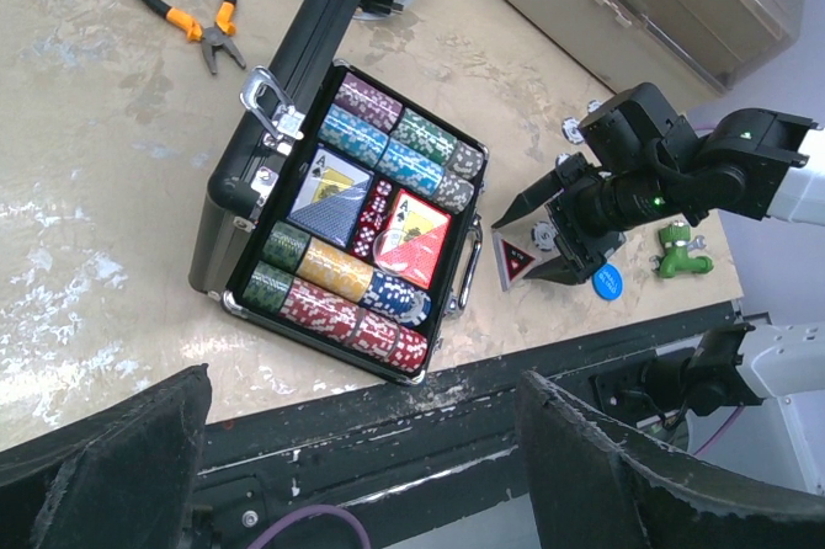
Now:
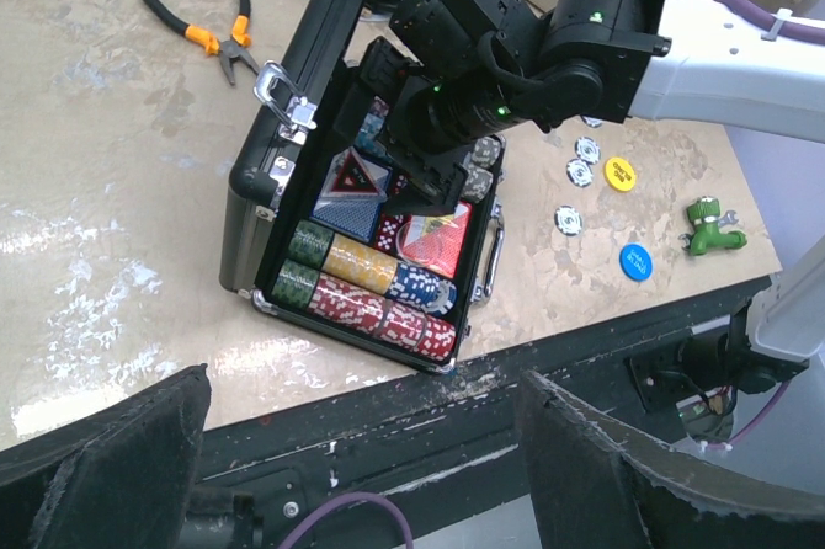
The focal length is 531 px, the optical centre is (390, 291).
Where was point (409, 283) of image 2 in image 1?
[384, 293]
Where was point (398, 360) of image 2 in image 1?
[368, 369]
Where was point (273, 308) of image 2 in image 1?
[244, 311]
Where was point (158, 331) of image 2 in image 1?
[120, 328]
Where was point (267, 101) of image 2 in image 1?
[253, 108]
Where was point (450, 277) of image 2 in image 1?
[425, 288]
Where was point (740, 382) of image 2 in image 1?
[695, 405]
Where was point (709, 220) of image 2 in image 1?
[680, 244]
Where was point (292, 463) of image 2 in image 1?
[253, 470]
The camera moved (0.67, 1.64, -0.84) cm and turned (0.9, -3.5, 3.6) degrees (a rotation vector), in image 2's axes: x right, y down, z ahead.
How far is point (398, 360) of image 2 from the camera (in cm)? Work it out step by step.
Match in image 1: (368, 369)
Lens distortion: small
Without the rotation = (368, 369) rotated by (-0.9, 3.5, -3.6) degrees = (406, 378)
Shift in y = 378 - 360 = 18 px
Pixels from centre = 378 - 291 = 87 px
Depth = (focal length * move down - pixels from centre * move ahead) / shift = (531 * 1.64 - 87 * (-0.84)) / 18 = (870.84 - (-73.08)) / 18 = 943.92 / 18 = 52.4 cm
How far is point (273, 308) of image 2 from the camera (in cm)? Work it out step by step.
Match in image 1: (244, 311)
Lens distortion: small
Without the rotation = (244, 311) rotated by (-0.9, 3.5, -3.6) degrees = (280, 327)
Shift in y = 327 - 308 = 19 px
Pixels from centre = 327 - 291 = 36 px
Depth = (focal length * move down - pixels from centre * move ahead) / shift = (531 * 1.64 - 36 * (-0.84)) / 19 = (870.84 - (-30.24)) / 19 = 901.08 / 19 = 47.4 cm
